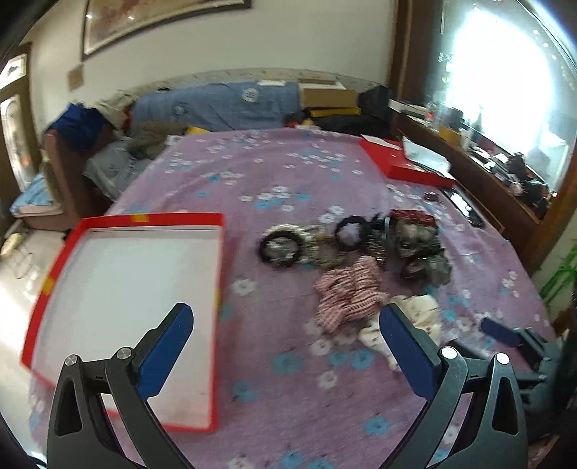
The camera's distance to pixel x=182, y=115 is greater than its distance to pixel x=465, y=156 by 0.798 meters.
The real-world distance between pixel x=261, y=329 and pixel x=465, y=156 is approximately 0.869 meters.
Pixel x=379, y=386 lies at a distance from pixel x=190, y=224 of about 0.313 meters.
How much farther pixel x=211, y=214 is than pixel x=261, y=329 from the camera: 0.083 meters.
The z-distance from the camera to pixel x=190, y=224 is 0.301 meters.
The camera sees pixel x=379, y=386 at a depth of 0.170 meters.
